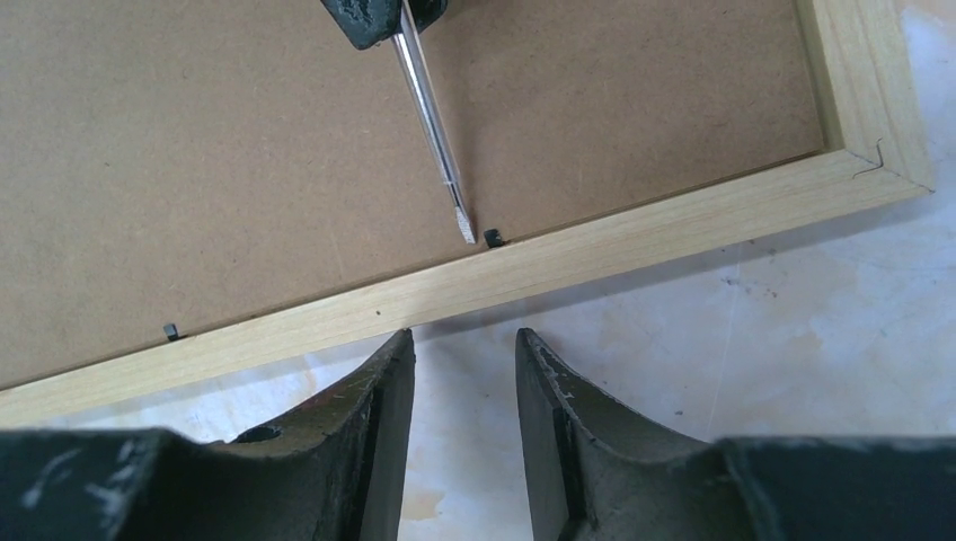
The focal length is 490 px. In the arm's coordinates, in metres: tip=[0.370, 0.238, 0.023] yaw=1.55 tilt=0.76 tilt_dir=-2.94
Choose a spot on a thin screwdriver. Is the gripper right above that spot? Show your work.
Thin screwdriver: at (406, 38)
Where the gripper would land: (470, 335)
Offset right in the picture ≈ -0.009 m
Offset up in the picture ≈ 0.079 m
Picture right, in the arm's axes = (cos(yaw), sin(yaw)) = (cos(1.55), sin(1.55)) = (0.021, 1.000)
Picture up, in the arm's axes = (-sin(yaw), cos(yaw)) = (-1.000, 0.021)
Move = offset right × picture right + offset up × picture up = -0.009 × (0.021, 1.000) + 0.079 × (-1.000, 0.021) = (-0.079, -0.007) m
Goal = tip + move = (0.370, 0.238) + (-0.079, -0.007) = (0.291, 0.231) m
Length of the move = √((-0.079)² + (-0.007)²) = 0.079 m
Lined up (within 0.02 m)? 0.079 ≥ 0.02, so no
